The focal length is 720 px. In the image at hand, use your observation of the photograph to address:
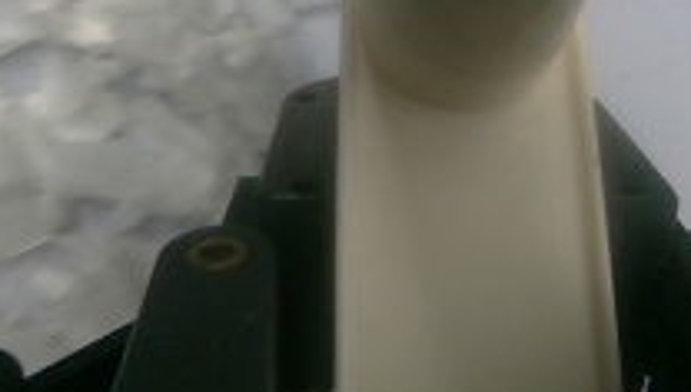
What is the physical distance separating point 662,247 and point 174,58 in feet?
0.45

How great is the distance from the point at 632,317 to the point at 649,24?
0.22 m

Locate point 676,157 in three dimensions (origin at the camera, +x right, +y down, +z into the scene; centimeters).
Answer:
(11.4, -1.3, 24.4)

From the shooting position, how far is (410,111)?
0.09 m

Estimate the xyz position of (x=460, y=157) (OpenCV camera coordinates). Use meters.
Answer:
(0.013, -0.005, 0.084)

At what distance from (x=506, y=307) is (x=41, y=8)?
14.4 centimetres

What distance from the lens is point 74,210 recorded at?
0.16 meters

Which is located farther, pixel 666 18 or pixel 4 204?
pixel 666 18

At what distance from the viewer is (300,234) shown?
83 millimetres

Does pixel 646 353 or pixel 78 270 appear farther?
pixel 78 270

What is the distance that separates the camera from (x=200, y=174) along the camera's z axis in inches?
6.94

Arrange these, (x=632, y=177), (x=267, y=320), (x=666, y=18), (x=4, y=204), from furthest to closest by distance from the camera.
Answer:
1. (x=666, y=18)
2. (x=4, y=204)
3. (x=632, y=177)
4. (x=267, y=320)

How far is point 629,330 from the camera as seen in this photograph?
78 millimetres

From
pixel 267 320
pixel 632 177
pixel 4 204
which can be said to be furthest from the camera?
pixel 4 204

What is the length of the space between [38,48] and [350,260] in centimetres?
12.4

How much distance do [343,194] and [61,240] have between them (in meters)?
0.10

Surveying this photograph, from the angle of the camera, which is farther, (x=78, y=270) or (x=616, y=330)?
(x=78, y=270)

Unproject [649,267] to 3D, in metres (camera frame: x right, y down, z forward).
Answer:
(0.033, 0.008, 0.079)

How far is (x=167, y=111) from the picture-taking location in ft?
0.58

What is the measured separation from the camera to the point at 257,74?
0.19 meters

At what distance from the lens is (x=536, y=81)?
0.09 m

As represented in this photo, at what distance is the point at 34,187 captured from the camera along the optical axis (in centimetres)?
15.9

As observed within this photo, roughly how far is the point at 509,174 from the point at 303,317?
1.11 inches
